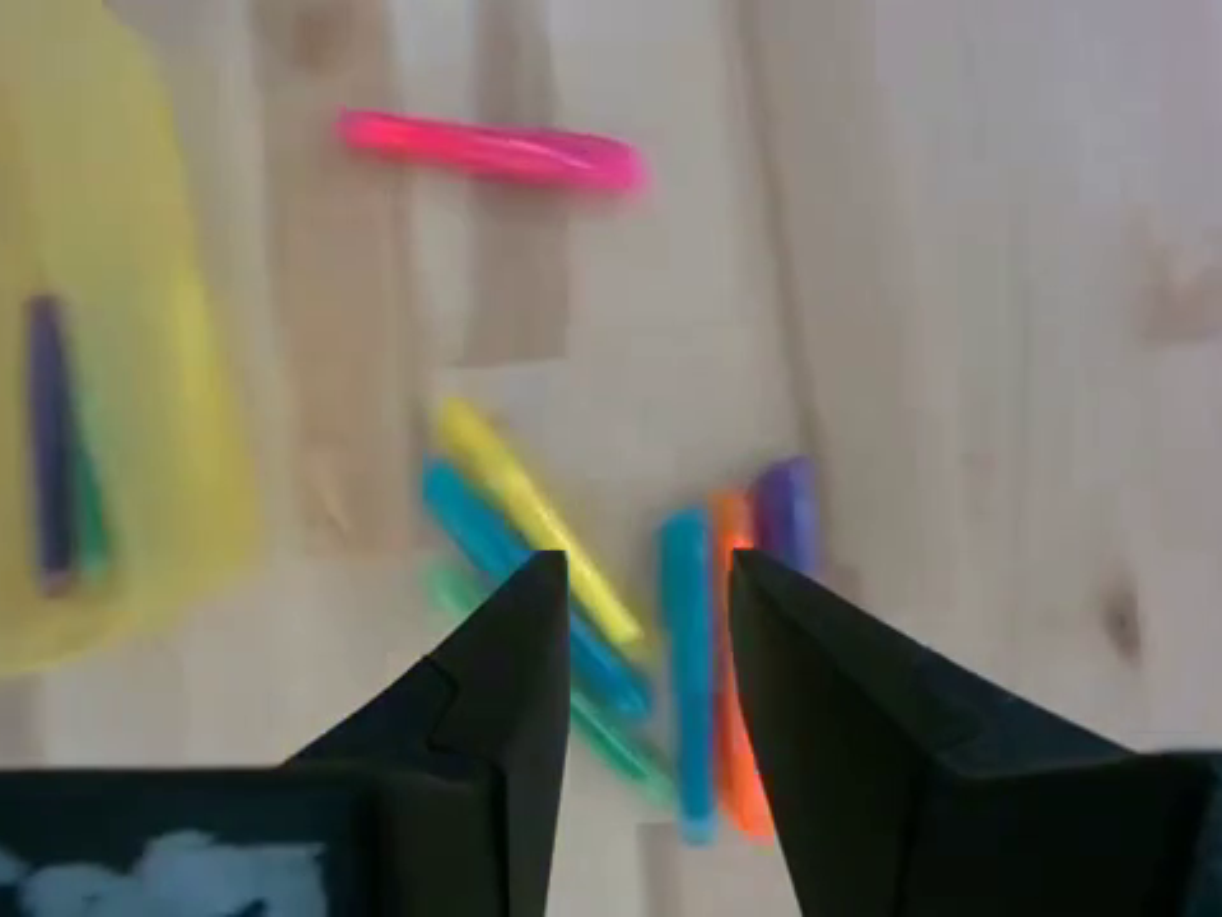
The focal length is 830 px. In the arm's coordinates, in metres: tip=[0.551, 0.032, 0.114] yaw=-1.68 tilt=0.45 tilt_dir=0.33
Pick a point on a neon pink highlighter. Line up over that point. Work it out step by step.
Neon pink highlighter: at (495, 154)
Going straight down, the gripper lands at: (712, 544)
Gap right in the picture ≈ -0.056 m
Gap up in the picture ≈ 0.104 m
Picture right, in the arm's axes = (cos(yaw), sin(yaw)) = (cos(-1.68), sin(-1.68)) = (-0.109, -0.994)
Picture up, in the arm's axes = (-sin(yaw), cos(yaw)) = (0.994, -0.109)
Move = gap right * picture right + gap up * picture up = -0.056 * (-0.109, -0.994) + 0.104 * (0.994, -0.109) = (0.109, 0.044) m
New position = tip + move = (0.551, 0.032) + (0.109, 0.044) = (0.660, 0.076) m
Distance to move = sqrt(0.109^2 + 0.044^2) = 0.118 m
Lined up before moving (within 0.02 m)? 0.118 >= 0.02, so no
